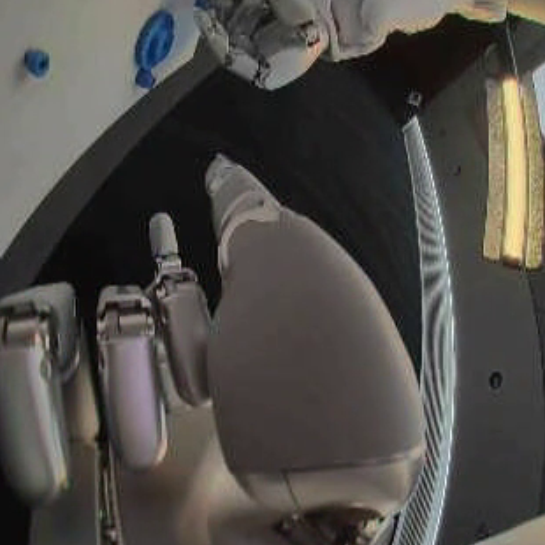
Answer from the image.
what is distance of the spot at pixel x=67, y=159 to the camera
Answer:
Roughly 7.0 inches.
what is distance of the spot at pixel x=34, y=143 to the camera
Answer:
Roughly 4.7 inches.
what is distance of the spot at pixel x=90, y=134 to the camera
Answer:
Roughly 7.8 inches.
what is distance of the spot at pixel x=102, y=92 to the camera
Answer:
Roughly 6.9 inches.
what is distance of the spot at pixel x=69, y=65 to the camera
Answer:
Roughly 4.5 inches.
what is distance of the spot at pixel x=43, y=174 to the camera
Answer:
Roughly 5.9 inches.
